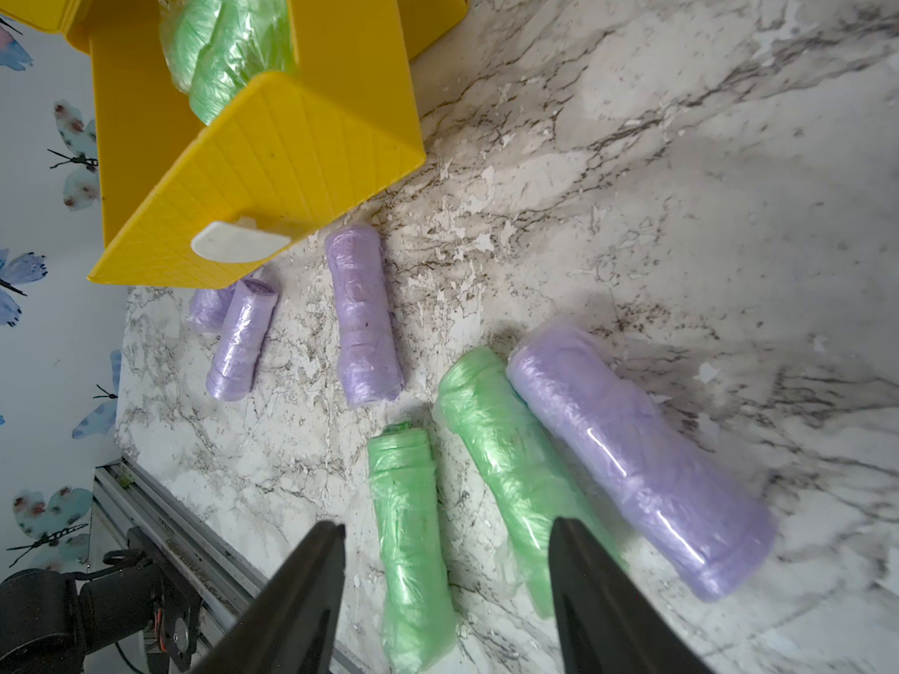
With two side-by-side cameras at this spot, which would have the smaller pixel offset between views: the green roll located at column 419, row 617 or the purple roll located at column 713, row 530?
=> the green roll
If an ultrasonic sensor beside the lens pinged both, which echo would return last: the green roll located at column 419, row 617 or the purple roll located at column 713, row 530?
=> the green roll
